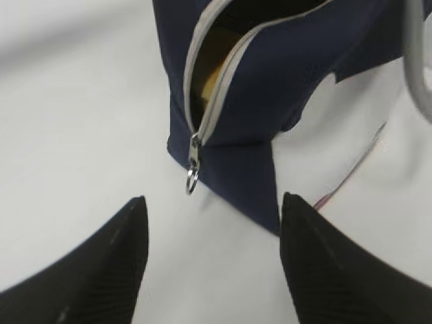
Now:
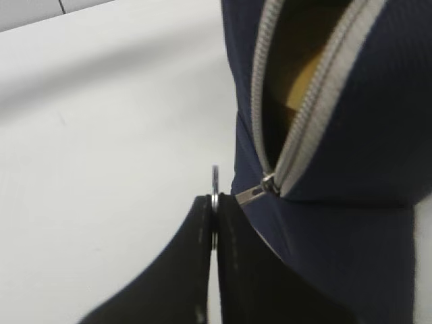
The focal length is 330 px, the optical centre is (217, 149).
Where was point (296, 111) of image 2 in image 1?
[207, 99]
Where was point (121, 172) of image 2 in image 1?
[73, 141]
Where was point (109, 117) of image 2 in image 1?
[48, 94]
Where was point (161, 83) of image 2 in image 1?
[90, 60]
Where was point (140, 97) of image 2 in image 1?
[73, 75]
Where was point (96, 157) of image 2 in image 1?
[46, 131]
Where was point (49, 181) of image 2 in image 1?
[9, 155]
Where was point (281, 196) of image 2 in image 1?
[203, 144]
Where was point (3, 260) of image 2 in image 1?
out of view
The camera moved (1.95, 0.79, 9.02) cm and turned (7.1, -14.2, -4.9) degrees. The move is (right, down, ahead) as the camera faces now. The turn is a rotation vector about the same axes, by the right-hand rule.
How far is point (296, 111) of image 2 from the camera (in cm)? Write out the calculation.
Match in image 1: (207, 99)
Lens distortion: small
With the camera's turn undone = (207, 99) rotated by (-7.1, 14.2, 4.9) degrees = (292, 143)
Disparity in y = 143 − 111 = 32 px
Pixels from centre = 143 − 149 = -6 px
Depth = (focal length × move down − pixels from centre × move ahead) / disparity = (330 × 0.79 − (-6) × 9.02) / 32 = (260.7 − (-54.12)) / 32 = 314.82 / 32 = 9.8 cm
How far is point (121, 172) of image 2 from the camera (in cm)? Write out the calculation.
Match in image 1: (73, 141)
Lens distortion: small
With the camera's turn undone = (73, 141) rotated by (-7.1, 14.2, 4.9) degrees = (162, 173)
Disparity in x = 162 − 121 = 41 px
Pixels from centre = 162 − 217 = -55 px
Depth = (focal length × move right − pixels from centre × move ahead) / disparity = (330 × 1.95 − (-55) × 9.02) / 41 = (643.5 − (-496.1)) / 41 = 1139.6 / 41 = 27.8 cm
